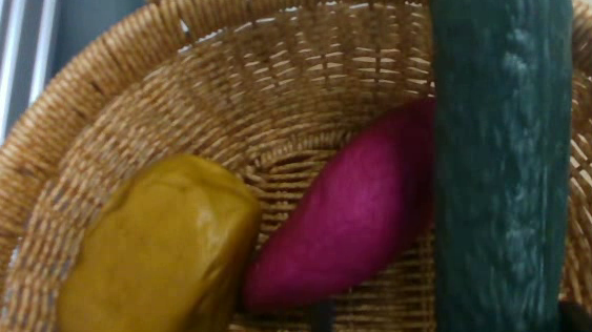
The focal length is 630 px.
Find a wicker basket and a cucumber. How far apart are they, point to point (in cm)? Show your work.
Wicker basket: at (317, 55), depth: about 25.1 cm
Cucumber: at (504, 181), depth: about 16.7 cm
Offset across the image: about 7.5 cm
Depth offset = 25.1 - 16.7 = 8.4 cm
Total distance = sqrt(offset across the image^2 + depth offset^2) = sqrt(7.5^2 + 8.4^2) = 11.3 cm
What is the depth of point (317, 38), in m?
0.24
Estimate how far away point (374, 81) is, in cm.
25.7
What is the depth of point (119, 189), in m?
0.24
